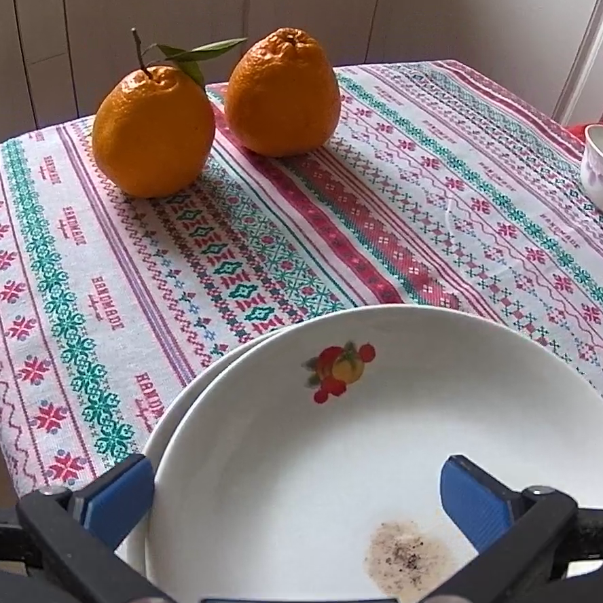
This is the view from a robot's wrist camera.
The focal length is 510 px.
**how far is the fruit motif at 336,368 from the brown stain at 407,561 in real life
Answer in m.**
~0.072 m.

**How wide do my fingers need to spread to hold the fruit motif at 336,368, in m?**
~0.016 m.

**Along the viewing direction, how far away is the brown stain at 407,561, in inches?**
~6.3 in.

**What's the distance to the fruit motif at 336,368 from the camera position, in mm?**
~175 mm.

